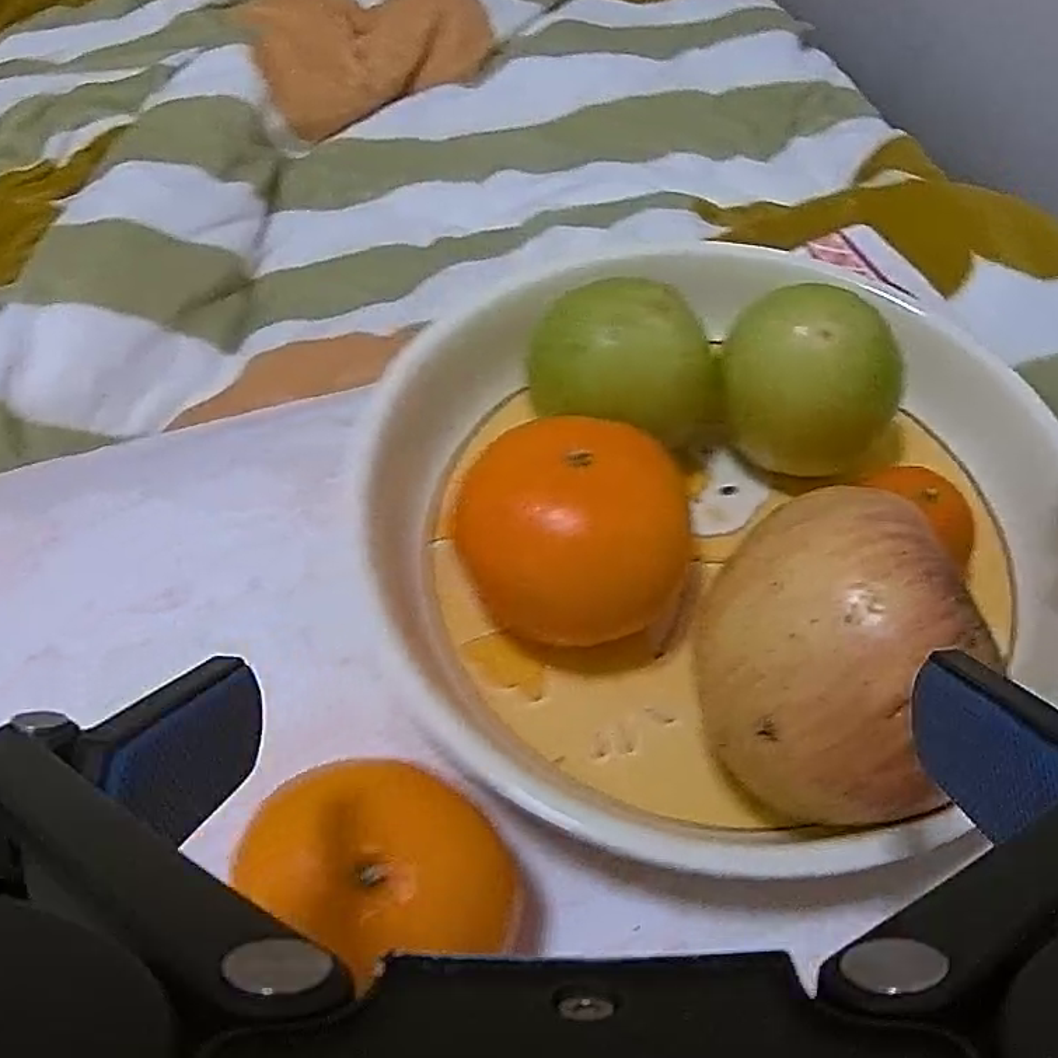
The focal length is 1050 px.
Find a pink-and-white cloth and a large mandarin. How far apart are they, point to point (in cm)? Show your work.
Pink-and-white cloth: at (0, 575), depth ≈ 26.5 cm
Large mandarin: at (575, 533), depth ≈ 23.7 cm
Difference across the image ≈ 16.7 cm
Depth difference = 26.5 - 23.7 = 2.8 cm
Distance = sqrt(difference across the image^2 + depth difference^2) = sqrt(16.7^2 + 2.8^2) = 16.9 cm
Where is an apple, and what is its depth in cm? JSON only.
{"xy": [820, 652], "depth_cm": 19.8}
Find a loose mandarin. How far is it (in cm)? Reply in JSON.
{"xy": [374, 869], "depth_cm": 17.8}
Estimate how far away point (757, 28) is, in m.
0.873
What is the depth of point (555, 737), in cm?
24.3
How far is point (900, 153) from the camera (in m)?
0.699
